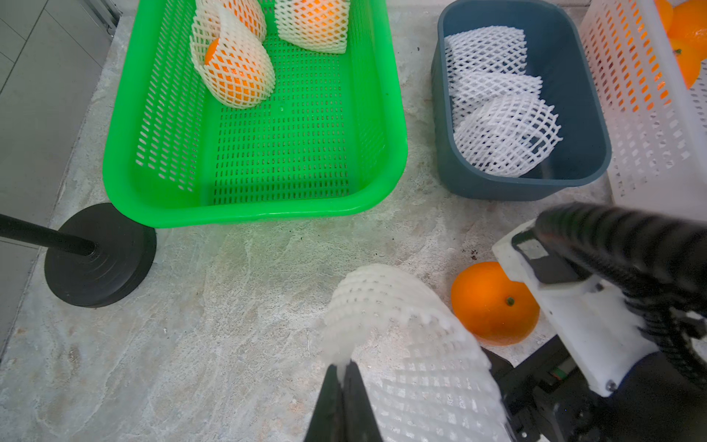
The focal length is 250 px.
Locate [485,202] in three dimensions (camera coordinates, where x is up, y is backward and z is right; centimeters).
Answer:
(3.0, -29.9, 16.9)

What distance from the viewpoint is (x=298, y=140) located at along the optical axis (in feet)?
1.062

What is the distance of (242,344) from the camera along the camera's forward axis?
0.258 m

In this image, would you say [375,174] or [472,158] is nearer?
[375,174]

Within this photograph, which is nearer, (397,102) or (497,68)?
(397,102)

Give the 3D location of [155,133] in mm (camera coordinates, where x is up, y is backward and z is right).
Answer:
(91, -251, -194)

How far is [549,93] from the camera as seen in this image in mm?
315

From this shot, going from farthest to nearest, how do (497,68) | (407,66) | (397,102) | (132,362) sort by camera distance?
1. (407,66)
2. (497,68)
3. (132,362)
4. (397,102)

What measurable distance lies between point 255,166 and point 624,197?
1.428 ft

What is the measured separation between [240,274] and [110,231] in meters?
0.151

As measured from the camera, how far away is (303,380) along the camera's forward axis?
24.8cm

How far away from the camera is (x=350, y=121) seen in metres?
0.331

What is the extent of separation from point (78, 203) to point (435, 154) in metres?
0.451

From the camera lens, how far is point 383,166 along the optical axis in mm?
216

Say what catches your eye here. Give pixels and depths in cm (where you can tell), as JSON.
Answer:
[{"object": "bare orange", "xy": [493, 301], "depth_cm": 22.6}, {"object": "empty white foam net", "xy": [401, 345]}]

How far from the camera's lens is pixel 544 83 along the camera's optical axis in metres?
0.323

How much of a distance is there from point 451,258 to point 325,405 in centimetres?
24.6

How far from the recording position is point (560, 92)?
0.299 m
